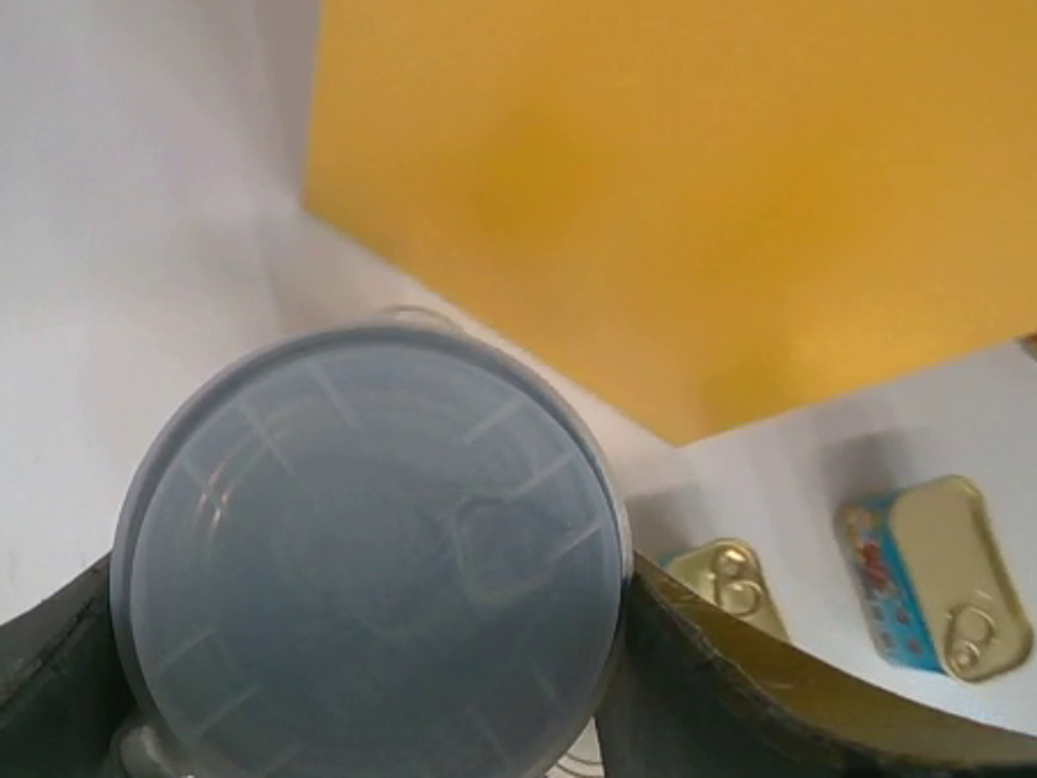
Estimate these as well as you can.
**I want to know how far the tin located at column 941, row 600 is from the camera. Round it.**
44 centimeters

